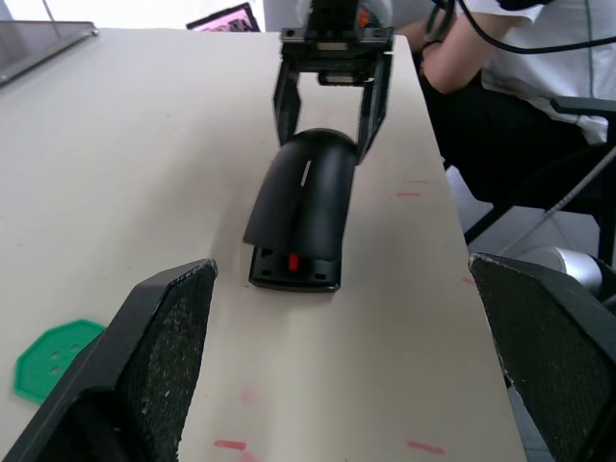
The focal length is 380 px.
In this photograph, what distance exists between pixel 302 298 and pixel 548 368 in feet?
0.573

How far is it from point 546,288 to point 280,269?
0.175 metres

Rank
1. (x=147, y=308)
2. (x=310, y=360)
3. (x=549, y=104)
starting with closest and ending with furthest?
(x=147, y=308)
(x=310, y=360)
(x=549, y=104)

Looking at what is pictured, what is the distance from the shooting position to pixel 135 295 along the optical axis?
2.79 inches

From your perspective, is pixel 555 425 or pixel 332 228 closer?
pixel 555 425

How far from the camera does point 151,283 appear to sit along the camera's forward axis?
76mm

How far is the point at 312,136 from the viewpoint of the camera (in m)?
0.245

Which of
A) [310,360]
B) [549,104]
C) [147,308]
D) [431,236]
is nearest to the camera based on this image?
[147,308]

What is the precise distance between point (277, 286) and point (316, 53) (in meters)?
0.157

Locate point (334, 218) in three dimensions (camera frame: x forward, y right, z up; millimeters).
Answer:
(226, 16, 7)

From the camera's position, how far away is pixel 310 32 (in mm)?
244

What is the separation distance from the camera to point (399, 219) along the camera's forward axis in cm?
29.7

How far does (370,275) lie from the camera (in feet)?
0.832

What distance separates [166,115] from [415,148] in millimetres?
282

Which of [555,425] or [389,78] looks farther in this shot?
[389,78]

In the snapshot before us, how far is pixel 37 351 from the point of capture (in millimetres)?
202

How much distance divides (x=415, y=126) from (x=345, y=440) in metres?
0.335

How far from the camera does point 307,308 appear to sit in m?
0.233

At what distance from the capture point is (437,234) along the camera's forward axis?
28.4cm

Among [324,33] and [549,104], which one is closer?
[324,33]

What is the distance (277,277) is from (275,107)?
0.119 metres

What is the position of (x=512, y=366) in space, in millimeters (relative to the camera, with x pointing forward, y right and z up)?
(84, 46, -30)

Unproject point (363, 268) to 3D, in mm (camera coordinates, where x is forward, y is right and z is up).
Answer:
(259, 38, -25)
